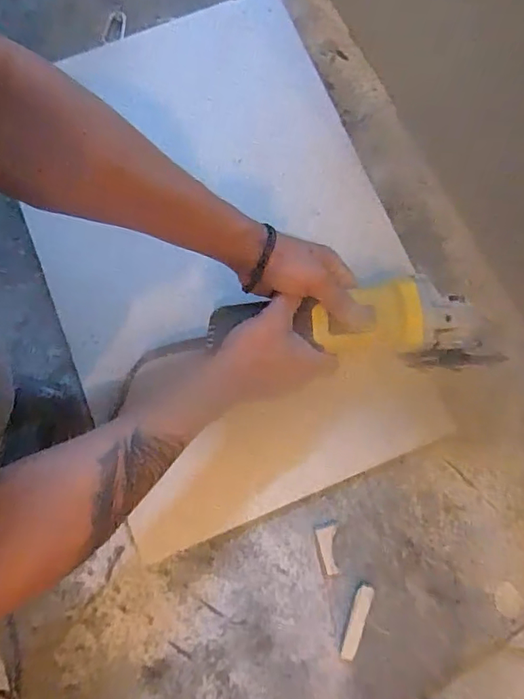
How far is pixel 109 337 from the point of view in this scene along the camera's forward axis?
55.6 cm

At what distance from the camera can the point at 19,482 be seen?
1.119 feet

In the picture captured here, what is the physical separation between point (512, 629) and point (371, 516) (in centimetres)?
17.8

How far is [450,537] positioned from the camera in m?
0.516

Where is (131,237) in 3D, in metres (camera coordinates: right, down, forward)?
(-0.150, -0.130, 0.549)

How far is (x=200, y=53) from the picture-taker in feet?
1.987

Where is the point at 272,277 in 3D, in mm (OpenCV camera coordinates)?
(10, -68, 445)

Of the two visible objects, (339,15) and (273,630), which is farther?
(339,15)

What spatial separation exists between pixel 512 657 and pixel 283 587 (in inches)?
9.75

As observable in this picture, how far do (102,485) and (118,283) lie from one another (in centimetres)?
27.4

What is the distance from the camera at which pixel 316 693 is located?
49.9 centimetres

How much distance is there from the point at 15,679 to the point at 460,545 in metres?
0.477

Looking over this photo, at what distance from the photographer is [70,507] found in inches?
13.36

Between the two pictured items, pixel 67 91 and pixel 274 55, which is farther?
pixel 274 55

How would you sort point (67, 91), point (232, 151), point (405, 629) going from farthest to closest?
point (232, 151)
point (405, 629)
point (67, 91)

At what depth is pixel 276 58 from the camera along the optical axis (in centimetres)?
60.4

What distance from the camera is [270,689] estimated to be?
503 millimetres

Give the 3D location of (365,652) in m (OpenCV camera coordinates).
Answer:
(0.104, 0.304, 0.505)

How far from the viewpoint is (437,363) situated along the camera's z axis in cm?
49.1

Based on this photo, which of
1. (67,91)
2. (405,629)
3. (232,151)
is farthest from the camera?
(232,151)

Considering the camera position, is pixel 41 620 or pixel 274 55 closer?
pixel 41 620

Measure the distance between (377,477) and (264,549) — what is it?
0.466ft

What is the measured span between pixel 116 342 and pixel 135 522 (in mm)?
197
